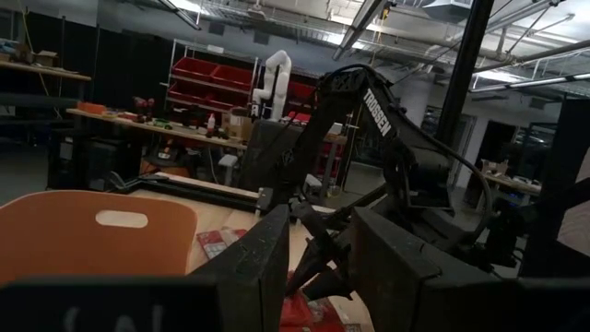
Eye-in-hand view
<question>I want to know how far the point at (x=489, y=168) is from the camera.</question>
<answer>467.1 cm</answer>
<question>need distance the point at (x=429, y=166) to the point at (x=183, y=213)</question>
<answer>32.0 cm</answer>
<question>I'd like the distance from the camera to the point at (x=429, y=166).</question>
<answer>36.1 cm</answer>
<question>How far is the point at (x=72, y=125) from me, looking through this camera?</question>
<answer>328.5 cm</answer>
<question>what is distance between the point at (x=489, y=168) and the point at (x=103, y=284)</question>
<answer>555.7 cm</answer>
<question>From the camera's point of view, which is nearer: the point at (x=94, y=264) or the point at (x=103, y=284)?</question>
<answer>the point at (x=103, y=284)</answer>
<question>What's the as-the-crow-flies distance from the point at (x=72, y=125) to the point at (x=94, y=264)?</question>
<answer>371.4 cm</answer>
